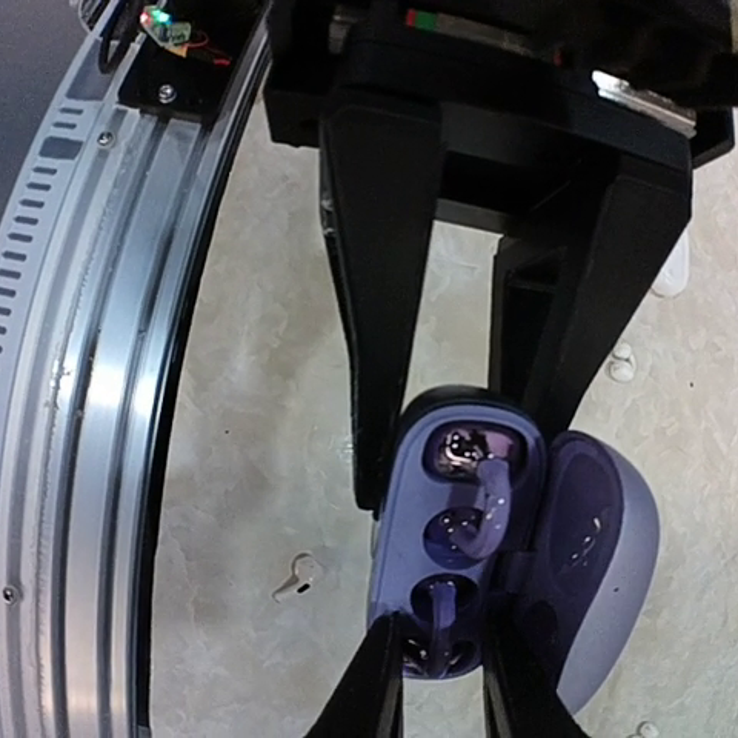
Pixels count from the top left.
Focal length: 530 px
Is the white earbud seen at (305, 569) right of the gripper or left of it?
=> left
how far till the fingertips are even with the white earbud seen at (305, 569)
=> about 14.0 centimetres
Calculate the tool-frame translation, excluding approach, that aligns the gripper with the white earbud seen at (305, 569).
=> left: 7.4 centimetres; down: 13.1 centimetres
